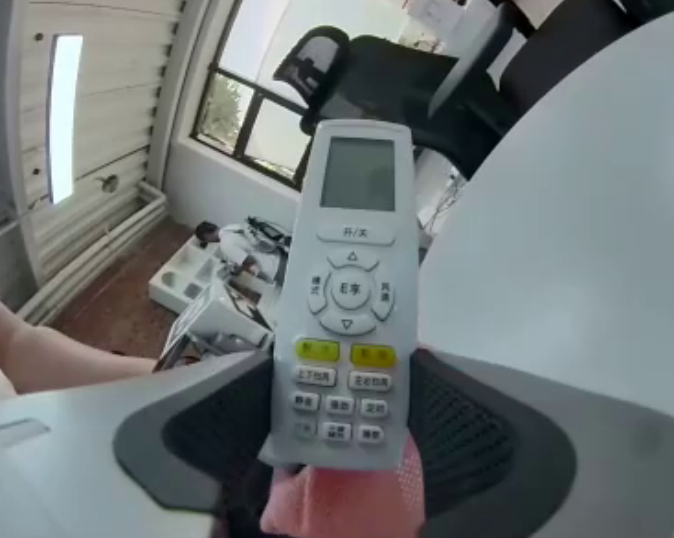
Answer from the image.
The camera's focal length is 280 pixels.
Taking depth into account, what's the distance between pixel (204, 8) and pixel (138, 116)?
4.6ft

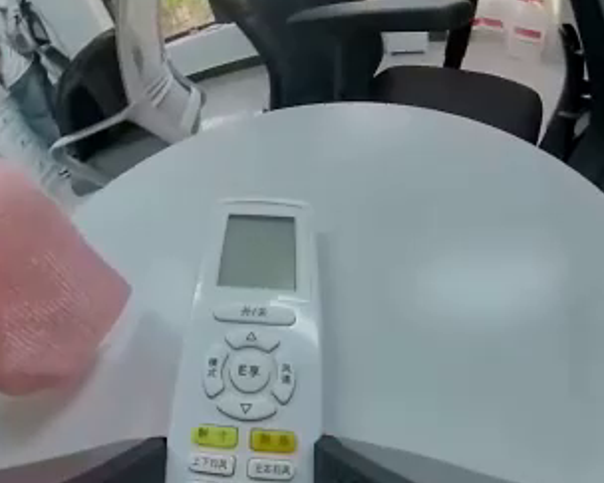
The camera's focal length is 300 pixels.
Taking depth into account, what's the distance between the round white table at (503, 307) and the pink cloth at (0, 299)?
0.7ft

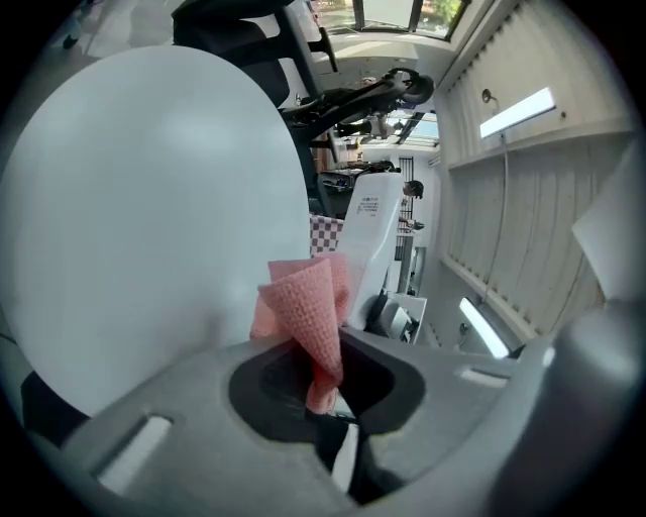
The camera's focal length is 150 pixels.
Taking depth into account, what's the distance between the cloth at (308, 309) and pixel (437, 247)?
11.9ft

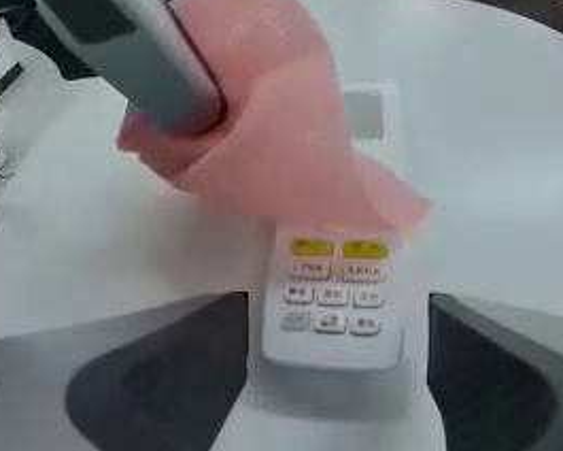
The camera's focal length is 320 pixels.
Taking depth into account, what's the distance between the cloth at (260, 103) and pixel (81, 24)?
0.2ft

